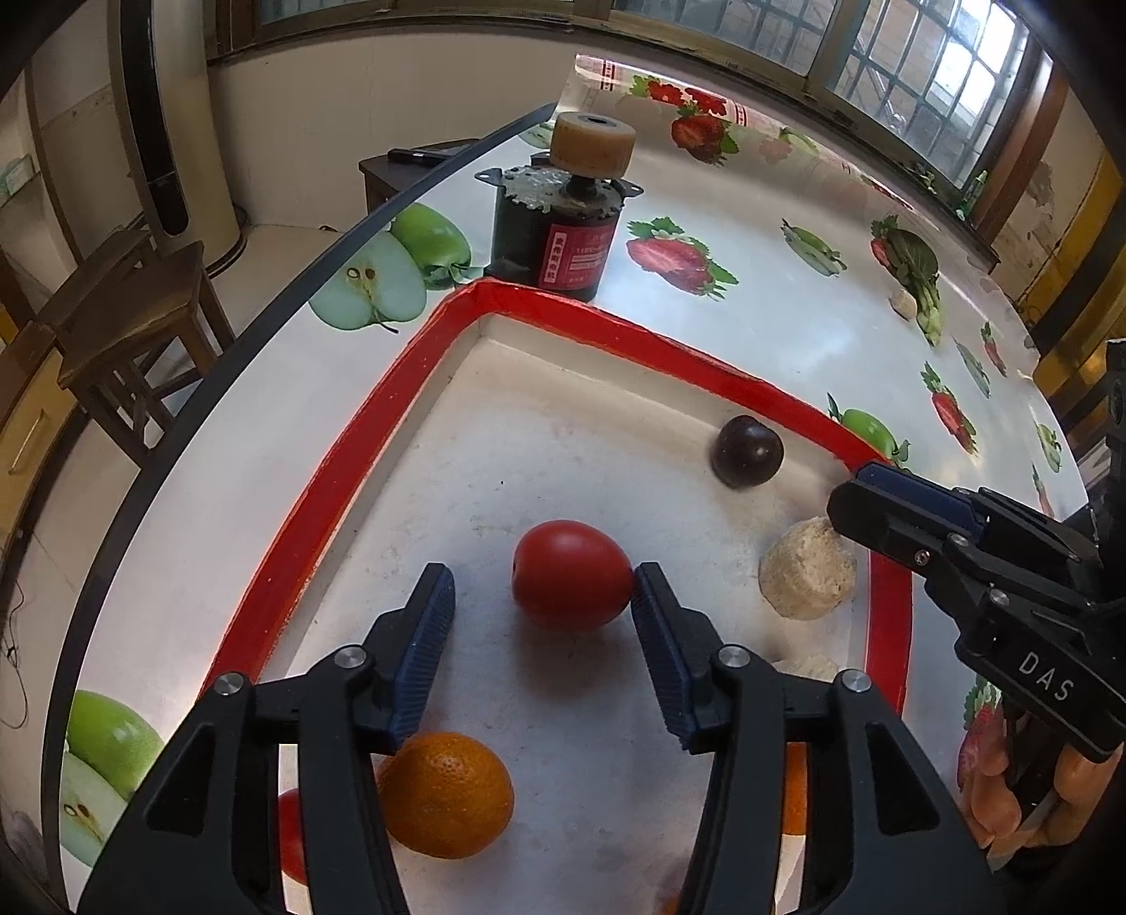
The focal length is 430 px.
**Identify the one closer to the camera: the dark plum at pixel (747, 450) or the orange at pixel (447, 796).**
the orange

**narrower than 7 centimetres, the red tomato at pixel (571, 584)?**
yes

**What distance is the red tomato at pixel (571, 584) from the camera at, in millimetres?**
106 millimetres

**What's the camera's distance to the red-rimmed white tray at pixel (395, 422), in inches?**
5.3 inches

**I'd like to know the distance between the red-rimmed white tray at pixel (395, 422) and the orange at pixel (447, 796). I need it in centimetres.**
11.0 centimetres

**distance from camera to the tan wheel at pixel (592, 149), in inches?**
5.3 inches

